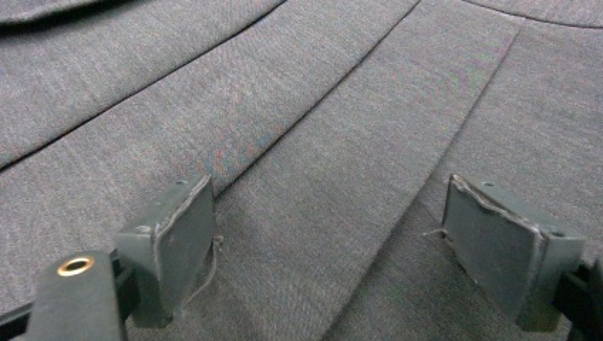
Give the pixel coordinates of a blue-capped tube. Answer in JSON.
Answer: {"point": null}
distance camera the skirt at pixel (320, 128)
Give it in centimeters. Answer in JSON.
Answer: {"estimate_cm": 12.1}
